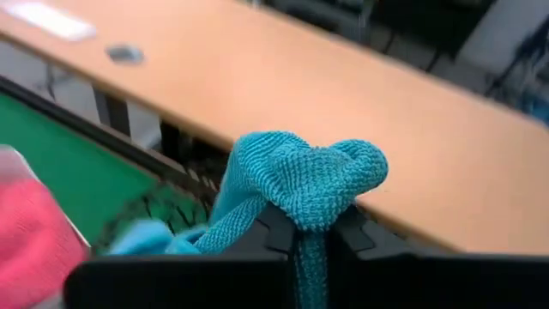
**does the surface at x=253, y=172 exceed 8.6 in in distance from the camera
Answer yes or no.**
no

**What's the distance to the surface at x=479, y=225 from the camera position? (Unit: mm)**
about 503 mm

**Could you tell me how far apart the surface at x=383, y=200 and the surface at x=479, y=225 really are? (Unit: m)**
about 0.193 m

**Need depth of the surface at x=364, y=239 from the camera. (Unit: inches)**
about 2.5 in

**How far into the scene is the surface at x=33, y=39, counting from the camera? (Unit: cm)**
about 55.7 cm

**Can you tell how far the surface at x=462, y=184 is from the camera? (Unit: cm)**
about 57.8 cm

